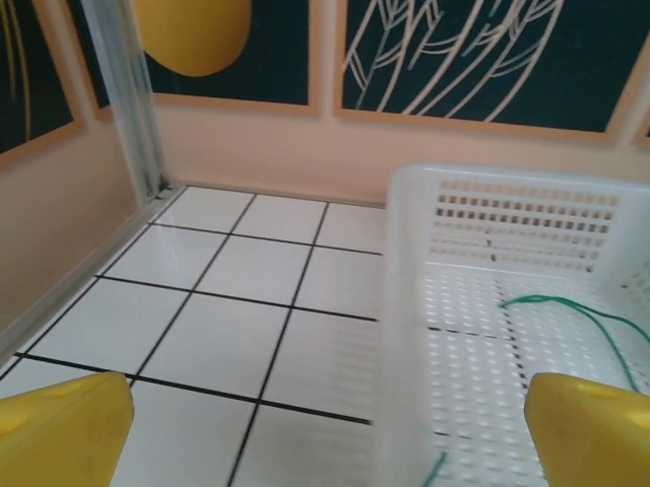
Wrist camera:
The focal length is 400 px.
Q: How far must you still advance to be level with the white basket at pixel 481,237?
A: 309 mm ahead.
Q: Sideways distance, fingertips to the white basket at pixel 481,237?
A: Something like 162 mm right.
